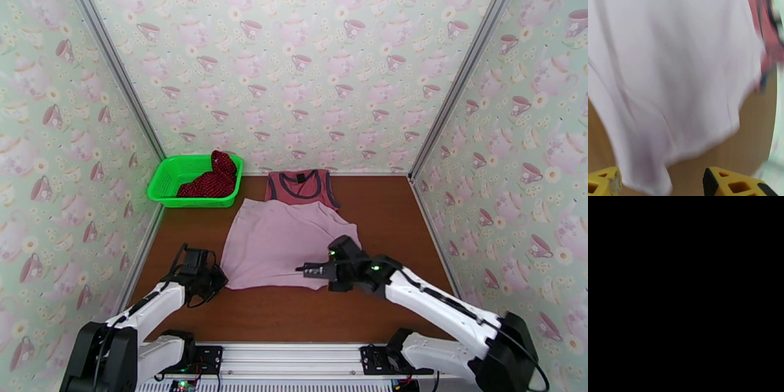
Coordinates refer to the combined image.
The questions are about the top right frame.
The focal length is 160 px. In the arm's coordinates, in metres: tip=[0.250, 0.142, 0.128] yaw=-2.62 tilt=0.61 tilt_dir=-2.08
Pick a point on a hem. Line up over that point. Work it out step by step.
Hem: at (648, 178)
Where the gripper would land: (620, 118)
Gap right in the image ≈ 0.033 m
Gap up in the image ≈ -0.110 m
Image right, in the arm's axes = (cos(yaw), sin(yaw)) = (cos(-2.62), sin(-2.62)) = (-0.867, -0.498)
Image up, in the arm's axes = (-sin(yaw), cos(yaw)) = (0.498, -0.867)
Move = gap right × image right + gap up × image up = 0.033 × (-0.867, -0.498) + (-0.110) × (0.498, -0.867) = (-0.083, 0.079) m
Target = tip + move = (0.250, 0.142) + (-0.083, 0.079) = (0.167, 0.221) m
Length of the move = √((-0.083)² + 0.079²) = 0.115 m
Already lined up (within 0.02 m)? 0.115 ≥ 0.02, so no
